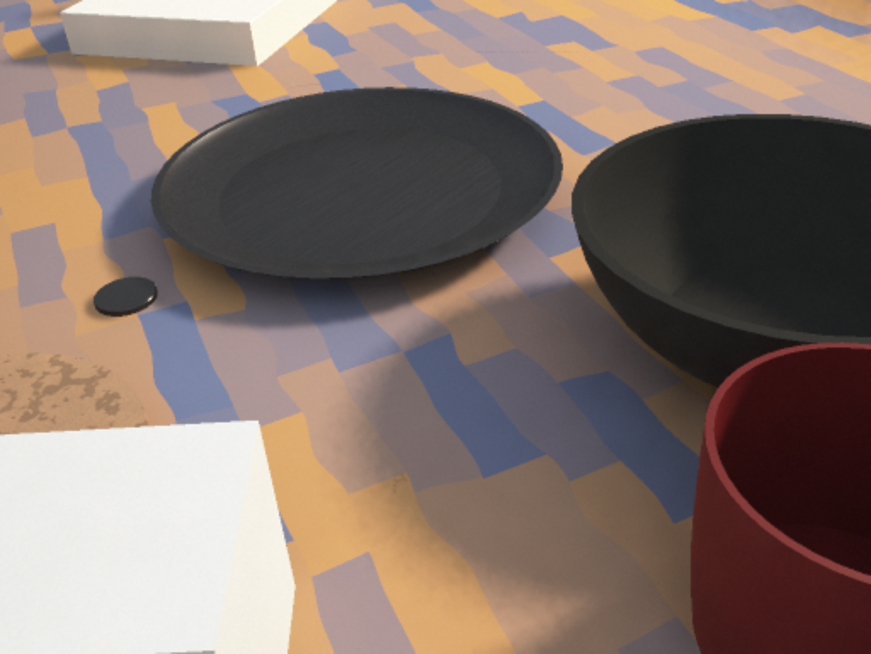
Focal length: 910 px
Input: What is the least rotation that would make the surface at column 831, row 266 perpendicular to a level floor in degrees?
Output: 51 deg
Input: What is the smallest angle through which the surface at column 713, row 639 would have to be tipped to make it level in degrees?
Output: 83 deg
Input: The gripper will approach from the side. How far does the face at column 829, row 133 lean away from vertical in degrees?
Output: 16 deg
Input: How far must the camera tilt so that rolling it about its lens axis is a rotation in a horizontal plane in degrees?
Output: 54 deg
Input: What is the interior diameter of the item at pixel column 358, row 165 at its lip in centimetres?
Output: 13 cm
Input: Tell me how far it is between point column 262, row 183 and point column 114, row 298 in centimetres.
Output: 8 cm
